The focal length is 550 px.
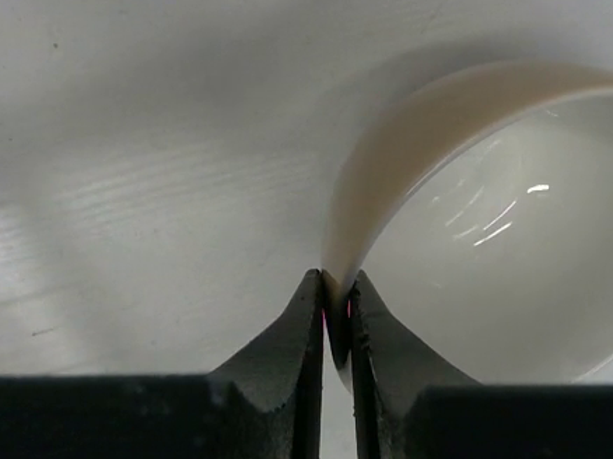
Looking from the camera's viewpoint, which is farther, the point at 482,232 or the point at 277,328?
the point at 482,232

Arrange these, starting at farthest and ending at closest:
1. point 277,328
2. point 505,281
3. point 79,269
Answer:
point 79,269 → point 505,281 → point 277,328

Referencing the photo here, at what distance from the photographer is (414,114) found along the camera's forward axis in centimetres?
13.6

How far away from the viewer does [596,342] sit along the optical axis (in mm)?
171

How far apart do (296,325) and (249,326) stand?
129mm

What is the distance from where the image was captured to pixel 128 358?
0.765 ft

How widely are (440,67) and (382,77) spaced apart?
0.76 inches

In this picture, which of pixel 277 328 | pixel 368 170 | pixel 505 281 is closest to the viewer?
pixel 277 328

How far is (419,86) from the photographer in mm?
179

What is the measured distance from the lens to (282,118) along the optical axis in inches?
7.19

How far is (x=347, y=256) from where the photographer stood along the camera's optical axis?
12.7cm

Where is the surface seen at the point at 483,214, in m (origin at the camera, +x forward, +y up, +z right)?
(0.192, 0.005, 0.063)

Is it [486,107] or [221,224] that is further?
[221,224]

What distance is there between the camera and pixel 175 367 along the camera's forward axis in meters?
0.237

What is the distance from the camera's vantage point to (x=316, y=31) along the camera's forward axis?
16.9 centimetres

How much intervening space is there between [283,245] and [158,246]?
0.045 meters

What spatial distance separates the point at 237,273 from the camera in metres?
0.214

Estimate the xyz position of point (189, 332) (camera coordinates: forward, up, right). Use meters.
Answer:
(0.228, -0.041, -0.047)

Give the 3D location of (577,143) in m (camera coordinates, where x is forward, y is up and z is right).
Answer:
(0.164, 0.027, 0.084)

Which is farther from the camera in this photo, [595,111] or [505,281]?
[505,281]

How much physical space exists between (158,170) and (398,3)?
96 mm

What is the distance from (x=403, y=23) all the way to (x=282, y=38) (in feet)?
0.126

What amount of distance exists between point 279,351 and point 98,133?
12.3 cm
